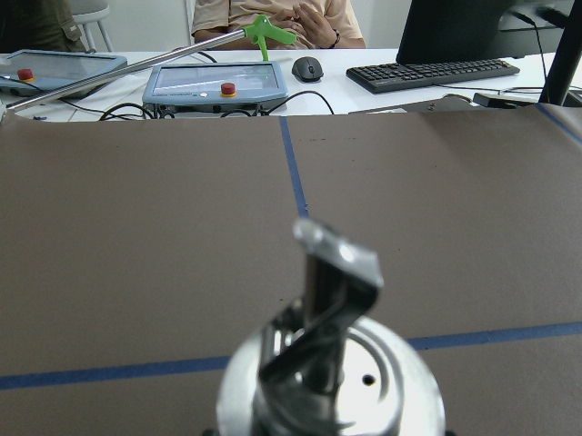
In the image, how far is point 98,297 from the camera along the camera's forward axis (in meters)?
0.333

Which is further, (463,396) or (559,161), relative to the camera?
(559,161)

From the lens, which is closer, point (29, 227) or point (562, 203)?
point (29, 227)

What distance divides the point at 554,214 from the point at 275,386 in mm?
395

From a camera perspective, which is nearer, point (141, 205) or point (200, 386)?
point (200, 386)

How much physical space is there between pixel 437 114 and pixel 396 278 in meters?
0.368

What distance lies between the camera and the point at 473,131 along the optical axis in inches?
23.28

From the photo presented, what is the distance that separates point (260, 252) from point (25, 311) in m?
0.189

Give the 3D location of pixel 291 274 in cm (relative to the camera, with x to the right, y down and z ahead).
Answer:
(-0.1, 5.0, 35.9)

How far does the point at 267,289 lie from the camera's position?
0.345 meters

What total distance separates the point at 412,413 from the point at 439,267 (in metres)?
0.224

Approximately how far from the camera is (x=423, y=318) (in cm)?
32.5

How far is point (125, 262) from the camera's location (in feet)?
1.195

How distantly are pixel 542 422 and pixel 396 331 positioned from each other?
10.4 centimetres

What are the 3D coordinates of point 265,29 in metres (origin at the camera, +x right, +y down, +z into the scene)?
(-0.068, -0.472, 1.060)

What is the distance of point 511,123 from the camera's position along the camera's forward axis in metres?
0.614

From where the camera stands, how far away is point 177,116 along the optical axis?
2.750 feet

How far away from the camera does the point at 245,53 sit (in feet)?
3.769

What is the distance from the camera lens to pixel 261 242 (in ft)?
1.283

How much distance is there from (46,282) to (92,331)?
0.073 m

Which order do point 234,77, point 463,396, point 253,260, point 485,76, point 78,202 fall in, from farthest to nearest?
point 485,76 → point 234,77 → point 78,202 → point 253,260 → point 463,396

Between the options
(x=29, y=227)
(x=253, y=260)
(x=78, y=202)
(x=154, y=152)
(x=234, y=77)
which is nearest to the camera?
(x=253, y=260)

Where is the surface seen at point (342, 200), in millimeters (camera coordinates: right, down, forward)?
(54, -17, 449)
